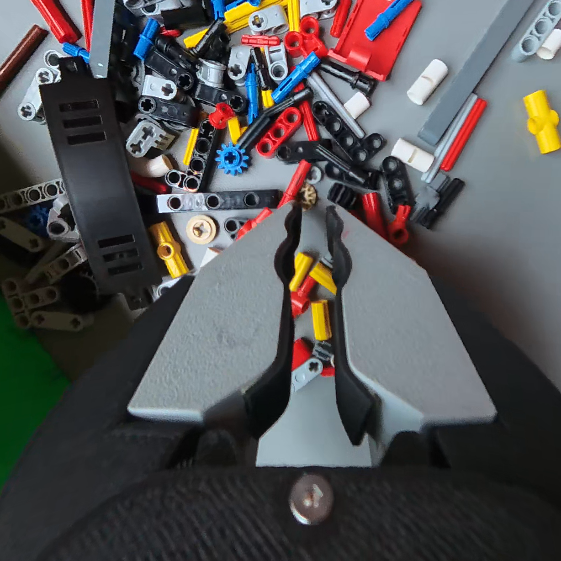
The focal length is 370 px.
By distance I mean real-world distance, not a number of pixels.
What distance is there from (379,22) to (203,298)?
4.93 inches

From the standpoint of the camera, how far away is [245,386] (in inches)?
2.82

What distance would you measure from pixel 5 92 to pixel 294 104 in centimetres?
12.7

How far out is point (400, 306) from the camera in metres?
0.085

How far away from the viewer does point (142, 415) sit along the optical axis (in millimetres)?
70

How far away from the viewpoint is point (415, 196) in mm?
146

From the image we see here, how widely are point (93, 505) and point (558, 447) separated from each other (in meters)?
0.071

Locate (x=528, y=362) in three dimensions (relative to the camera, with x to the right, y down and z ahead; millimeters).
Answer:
(50, 16, 71)

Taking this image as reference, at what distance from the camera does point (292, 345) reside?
85mm

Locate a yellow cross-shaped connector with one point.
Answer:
(542, 121)

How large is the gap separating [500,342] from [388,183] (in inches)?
3.42

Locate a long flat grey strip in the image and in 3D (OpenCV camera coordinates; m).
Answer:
(527, 2), at (0.094, -0.106, 0.121)

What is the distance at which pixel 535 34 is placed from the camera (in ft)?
0.402

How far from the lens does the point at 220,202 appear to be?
15.4 centimetres

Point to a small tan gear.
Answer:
(308, 196)

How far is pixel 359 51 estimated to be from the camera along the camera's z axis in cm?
12.1

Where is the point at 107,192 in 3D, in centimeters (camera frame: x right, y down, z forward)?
(-6.6, -3.6, 14.7)

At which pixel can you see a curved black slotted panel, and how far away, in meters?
[93,178], 0.145 meters
